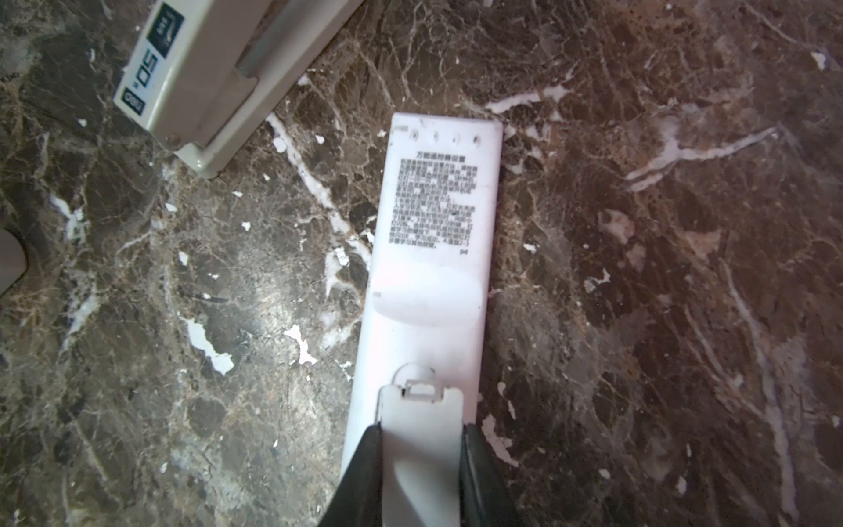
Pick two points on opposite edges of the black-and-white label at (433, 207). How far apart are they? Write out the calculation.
True span ≈ 3.8 cm
Edge pixels: (428, 247), (440, 153)
Span in pixels = √((440 − 428)² + (247 − 153)²) = 95 px
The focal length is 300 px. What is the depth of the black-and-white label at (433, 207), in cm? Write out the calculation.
Depth = focal length × true span / span in pixels = 300 × 3.8 / 95 = 12.0 cm
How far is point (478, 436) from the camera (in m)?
0.084
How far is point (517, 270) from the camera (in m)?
0.133
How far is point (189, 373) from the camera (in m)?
0.136
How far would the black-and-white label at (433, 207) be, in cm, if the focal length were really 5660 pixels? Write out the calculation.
Depth = focal length × true span / span in pixels = 5660 × 3.8 / 95 = 226.4 cm
